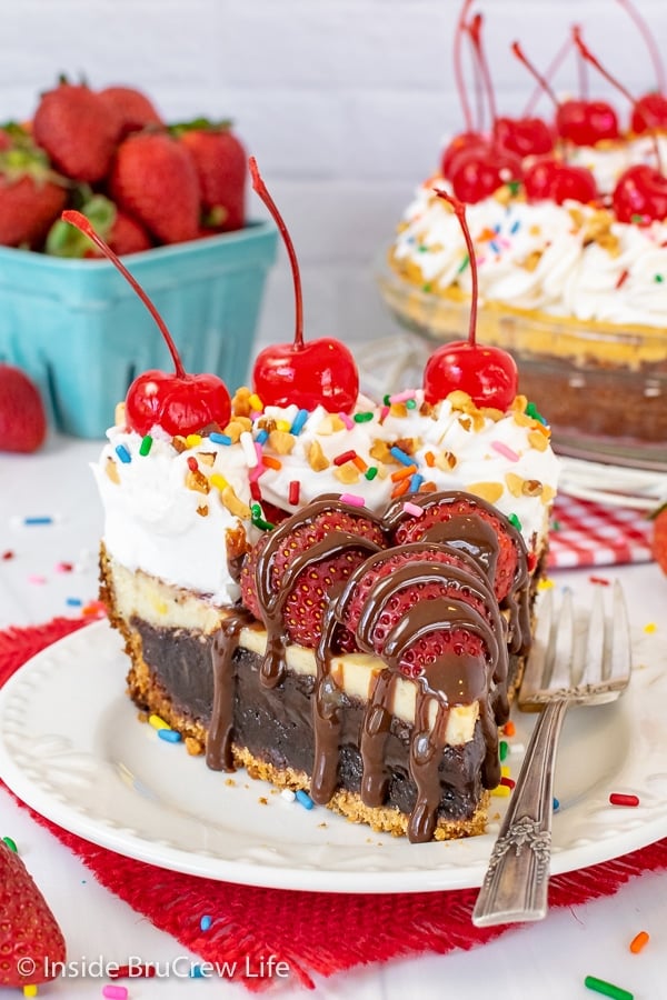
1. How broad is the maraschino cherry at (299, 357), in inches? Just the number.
0.8
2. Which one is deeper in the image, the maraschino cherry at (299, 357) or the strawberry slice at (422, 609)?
maraschino cherry
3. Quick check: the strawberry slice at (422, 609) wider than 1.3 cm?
yes
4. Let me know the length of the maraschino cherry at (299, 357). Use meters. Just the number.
0.057
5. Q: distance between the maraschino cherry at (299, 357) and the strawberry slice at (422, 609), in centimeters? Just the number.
8.6
